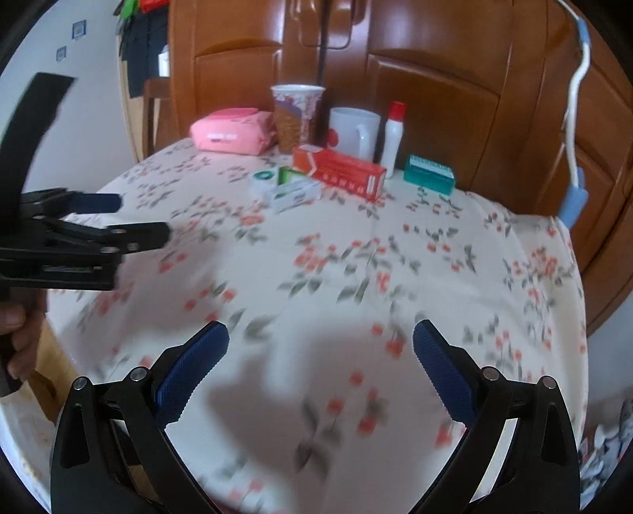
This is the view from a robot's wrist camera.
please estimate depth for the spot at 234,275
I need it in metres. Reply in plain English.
The spot at 234,275 appears at a camera distance of 0.214 m.
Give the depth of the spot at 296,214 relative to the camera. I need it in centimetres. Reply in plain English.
The range from the camera to the spot at 296,214 is 28.2 cm.
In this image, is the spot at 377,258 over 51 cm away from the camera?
No.
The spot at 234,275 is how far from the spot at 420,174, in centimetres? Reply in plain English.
The spot at 420,174 and the spot at 234,275 sit about 32.2 cm from each other.
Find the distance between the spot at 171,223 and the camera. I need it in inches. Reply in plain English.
The spot at 171,223 appears at a camera distance of 10.3 in.
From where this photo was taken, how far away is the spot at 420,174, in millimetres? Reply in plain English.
From the viewpoint of this photo, the spot at 420,174 is 354 mm away.
